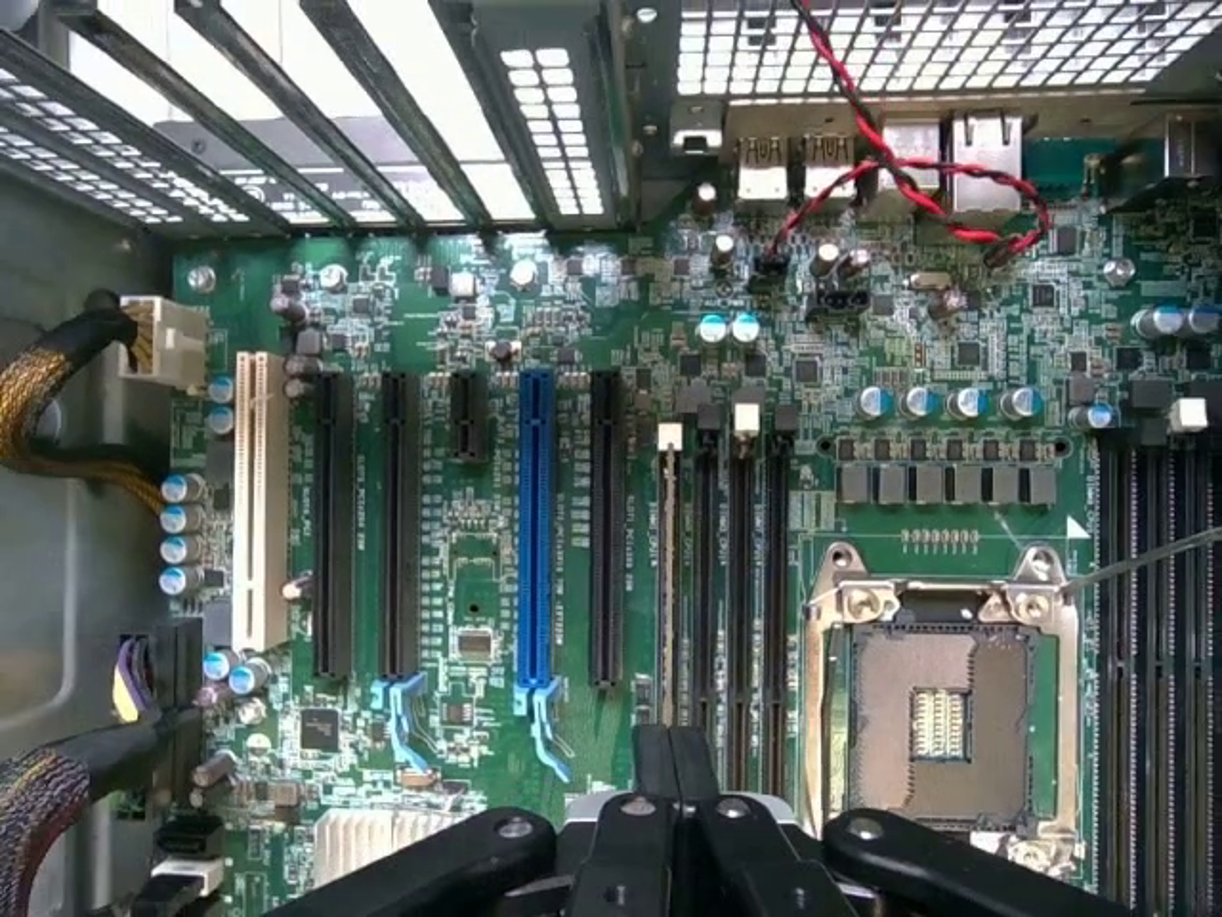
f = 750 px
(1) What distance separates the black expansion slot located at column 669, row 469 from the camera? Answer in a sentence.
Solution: It's 20.8 cm away.
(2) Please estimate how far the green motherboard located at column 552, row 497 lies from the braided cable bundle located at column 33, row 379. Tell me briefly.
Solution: Just about 12.7 cm.
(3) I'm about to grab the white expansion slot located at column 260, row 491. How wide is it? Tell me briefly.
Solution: Just about 1.5 cm.
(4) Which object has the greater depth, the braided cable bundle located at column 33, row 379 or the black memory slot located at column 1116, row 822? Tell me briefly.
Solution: the black memory slot
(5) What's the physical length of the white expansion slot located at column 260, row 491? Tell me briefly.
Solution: 8.5 cm end to end.
